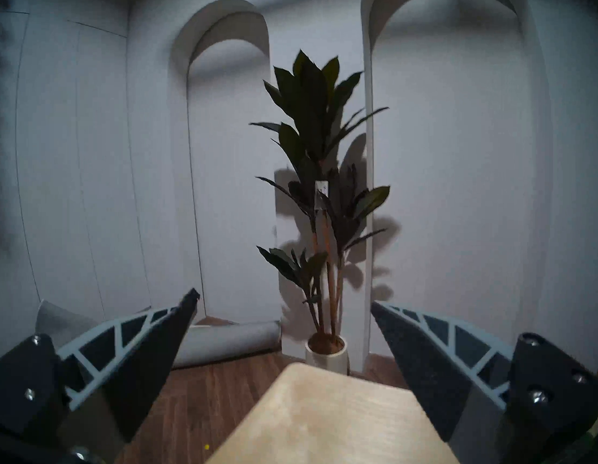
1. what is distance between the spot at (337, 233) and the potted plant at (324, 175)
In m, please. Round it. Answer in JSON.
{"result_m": 0.3}
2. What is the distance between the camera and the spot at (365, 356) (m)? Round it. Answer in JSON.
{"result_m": 1.4}
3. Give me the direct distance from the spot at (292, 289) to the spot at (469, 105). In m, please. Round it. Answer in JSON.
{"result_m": 1.3}
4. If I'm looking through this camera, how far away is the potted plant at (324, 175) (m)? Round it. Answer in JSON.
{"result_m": 1.2}
